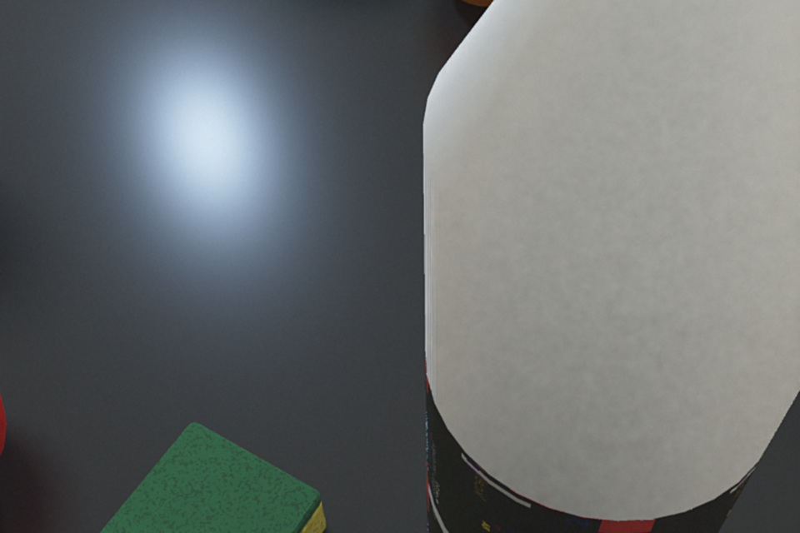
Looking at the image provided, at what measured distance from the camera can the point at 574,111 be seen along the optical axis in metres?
0.147

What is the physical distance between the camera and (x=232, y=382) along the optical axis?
421 mm

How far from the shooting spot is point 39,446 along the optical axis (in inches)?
15.89

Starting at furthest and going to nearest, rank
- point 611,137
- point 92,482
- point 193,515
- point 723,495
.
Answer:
point 92,482 > point 193,515 > point 723,495 > point 611,137

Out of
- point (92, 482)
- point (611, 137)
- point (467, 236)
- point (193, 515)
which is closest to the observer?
point (611, 137)

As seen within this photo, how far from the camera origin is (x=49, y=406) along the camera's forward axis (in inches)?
16.36

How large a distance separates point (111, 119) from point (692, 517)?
1.333ft

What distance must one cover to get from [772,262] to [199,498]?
26.0cm

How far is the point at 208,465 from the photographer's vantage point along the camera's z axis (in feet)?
1.195

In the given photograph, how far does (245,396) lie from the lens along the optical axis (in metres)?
0.416

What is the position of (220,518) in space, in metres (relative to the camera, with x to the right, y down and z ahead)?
(-0.066, 0.092, 0.351)

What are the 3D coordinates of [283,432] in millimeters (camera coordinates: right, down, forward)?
(-49, 70, 405)

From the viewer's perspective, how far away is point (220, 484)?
0.359 m

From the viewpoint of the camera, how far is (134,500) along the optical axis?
1.168ft

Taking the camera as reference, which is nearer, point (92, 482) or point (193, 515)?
point (193, 515)

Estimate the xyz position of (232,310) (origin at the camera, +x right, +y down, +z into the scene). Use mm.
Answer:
(-77, 20, 445)

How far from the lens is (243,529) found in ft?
1.142

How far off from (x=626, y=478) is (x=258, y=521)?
18.7cm

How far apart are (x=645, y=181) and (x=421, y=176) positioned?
1.156ft

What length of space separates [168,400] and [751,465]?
0.268 meters

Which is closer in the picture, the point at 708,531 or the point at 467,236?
the point at 467,236

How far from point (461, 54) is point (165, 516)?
0.239 metres

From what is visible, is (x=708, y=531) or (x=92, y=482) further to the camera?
(x=92, y=482)
